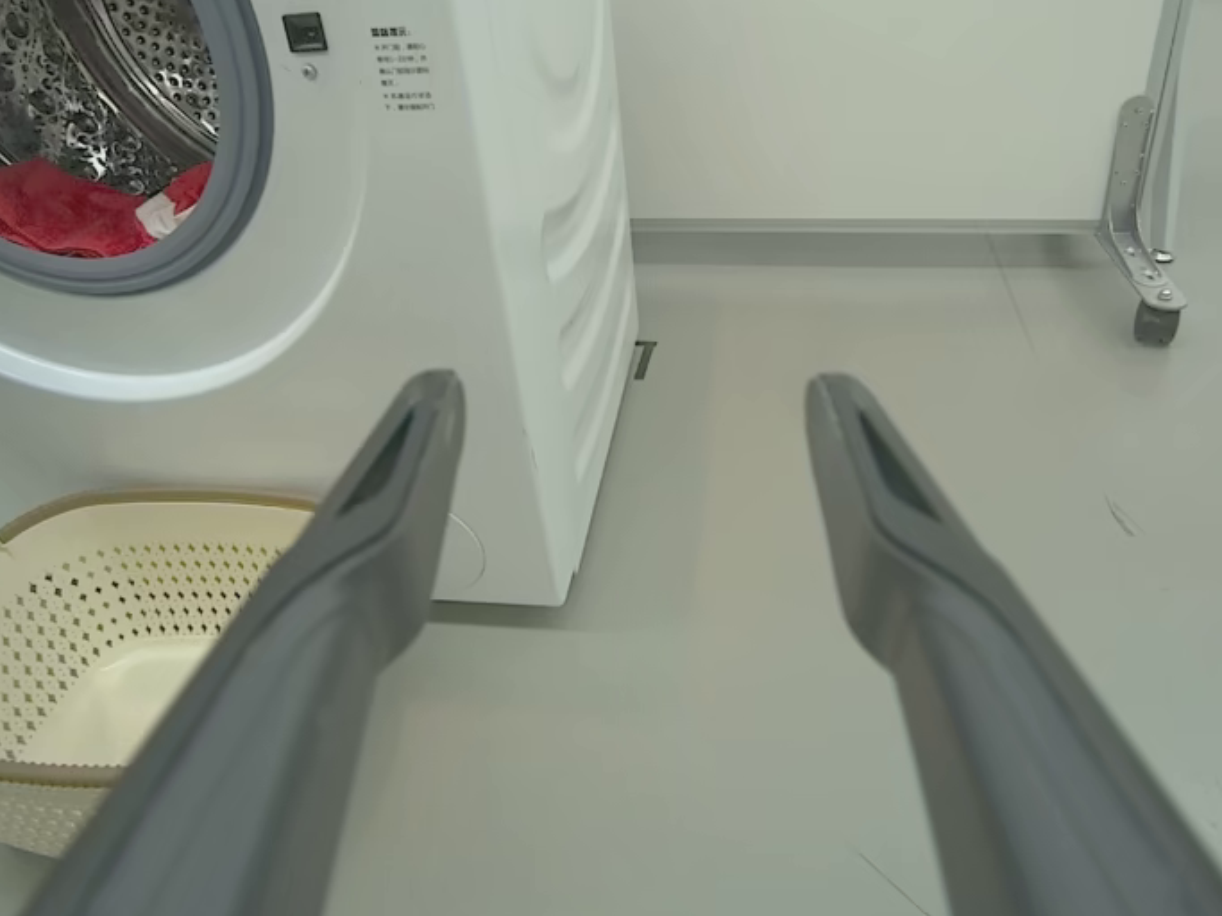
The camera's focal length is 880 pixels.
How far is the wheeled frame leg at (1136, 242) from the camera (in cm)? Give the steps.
Real size ~ 26.2 cm
Edges: (1118, 115), (1152, 345)
Size in the image = sqrt((1152 - 1118)**2 + (345 - 115)**2) = 232 px
Distance = focal length * real size / size in the image = 880 * 26.2 / 232 = 99.4 cm
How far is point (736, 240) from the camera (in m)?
1.256
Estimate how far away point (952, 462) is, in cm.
82.8
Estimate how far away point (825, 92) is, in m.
1.005
